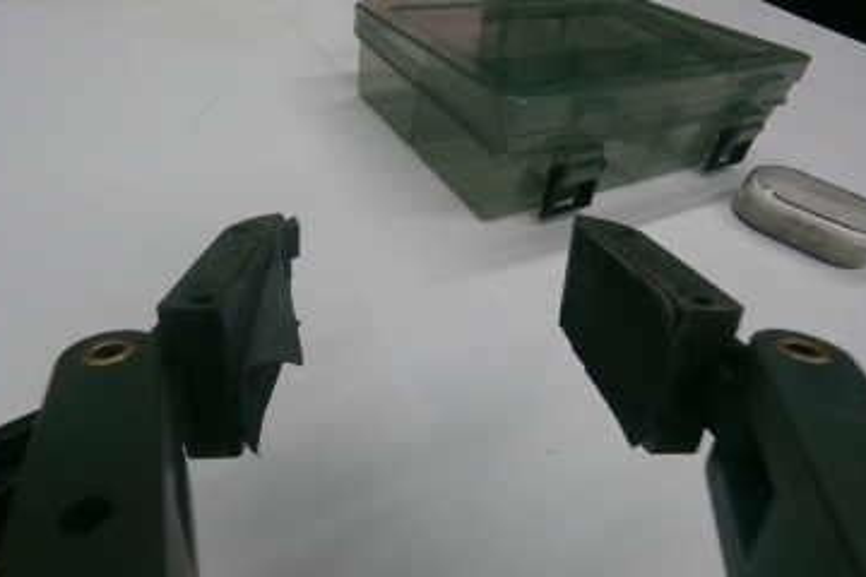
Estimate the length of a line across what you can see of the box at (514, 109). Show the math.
True size ≈ 20.9 cm
Edge pixels: (374, 109), (773, 109)
Apparent size = 773 - 374 = 399 px
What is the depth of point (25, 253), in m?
0.179
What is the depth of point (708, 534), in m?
0.140
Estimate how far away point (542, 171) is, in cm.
21.6
